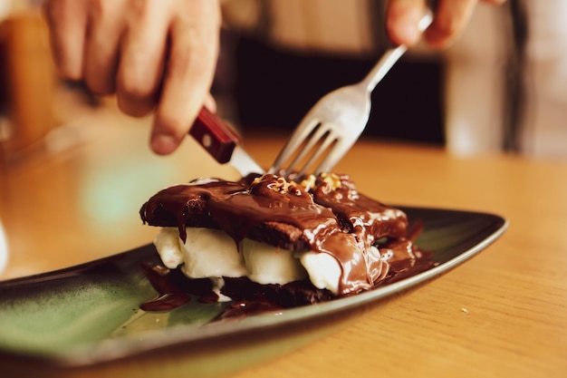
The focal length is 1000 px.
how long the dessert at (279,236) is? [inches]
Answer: 4 inches.
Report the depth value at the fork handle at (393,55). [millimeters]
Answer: 489 millimeters.
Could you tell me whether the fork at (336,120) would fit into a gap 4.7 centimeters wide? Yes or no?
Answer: Yes.
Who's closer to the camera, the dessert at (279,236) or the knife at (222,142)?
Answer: The dessert.
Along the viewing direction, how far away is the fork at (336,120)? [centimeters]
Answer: 47 centimeters.
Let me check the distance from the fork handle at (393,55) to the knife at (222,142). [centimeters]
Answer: 10 centimeters.
